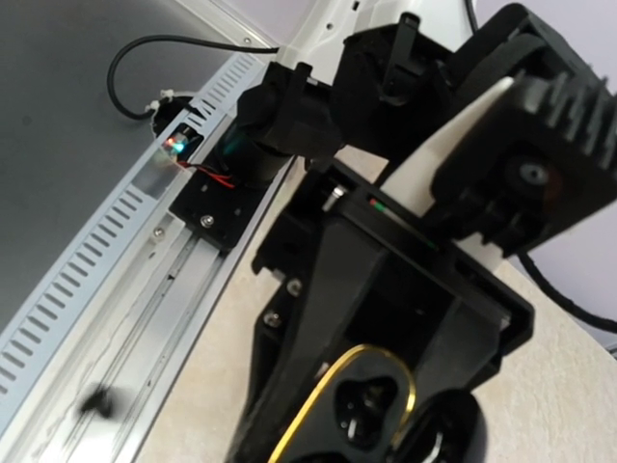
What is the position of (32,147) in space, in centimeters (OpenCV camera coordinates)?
(-23.3, -7.3, 38.8)

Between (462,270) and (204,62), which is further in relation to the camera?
(204,62)

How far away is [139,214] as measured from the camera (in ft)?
1.374

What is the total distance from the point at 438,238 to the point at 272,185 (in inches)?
14.28

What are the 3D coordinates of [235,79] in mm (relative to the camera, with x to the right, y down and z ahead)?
(-81, -180, 565)

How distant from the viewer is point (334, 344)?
0.437ft

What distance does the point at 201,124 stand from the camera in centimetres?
50.6

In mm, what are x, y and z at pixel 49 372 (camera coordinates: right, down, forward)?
(-183, 102, 324)

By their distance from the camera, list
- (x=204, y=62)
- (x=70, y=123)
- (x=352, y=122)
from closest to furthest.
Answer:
(x=352, y=122), (x=70, y=123), (x=204, y=62)

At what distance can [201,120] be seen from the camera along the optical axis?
20.02 inches

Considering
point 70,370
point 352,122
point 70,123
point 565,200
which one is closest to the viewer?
point 565,200

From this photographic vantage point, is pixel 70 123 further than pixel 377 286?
Yes

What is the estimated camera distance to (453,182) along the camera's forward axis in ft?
0.427

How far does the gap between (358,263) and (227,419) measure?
0.943 feet

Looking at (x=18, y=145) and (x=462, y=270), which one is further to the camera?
(x=18, y=145)

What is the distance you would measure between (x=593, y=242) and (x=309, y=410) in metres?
0.740

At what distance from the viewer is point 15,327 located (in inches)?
12.75

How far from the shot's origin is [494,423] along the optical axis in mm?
547

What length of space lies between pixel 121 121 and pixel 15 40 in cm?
13.5

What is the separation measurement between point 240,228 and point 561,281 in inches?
23.59

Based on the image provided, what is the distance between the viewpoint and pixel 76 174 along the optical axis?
0.402 metres

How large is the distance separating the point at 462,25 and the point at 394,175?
163 millimetres

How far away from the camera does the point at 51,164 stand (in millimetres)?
392
